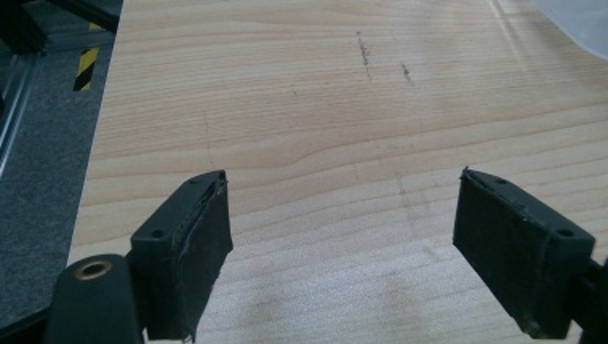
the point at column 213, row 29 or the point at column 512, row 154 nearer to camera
The point at column 512, row 154

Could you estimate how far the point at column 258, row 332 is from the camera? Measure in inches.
5.4 inches

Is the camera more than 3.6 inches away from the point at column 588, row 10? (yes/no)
Yes

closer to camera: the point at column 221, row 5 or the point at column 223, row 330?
The point at column 223, row 330

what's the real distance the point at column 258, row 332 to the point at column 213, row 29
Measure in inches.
7.3 inches

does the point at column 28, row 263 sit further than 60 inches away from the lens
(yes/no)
No

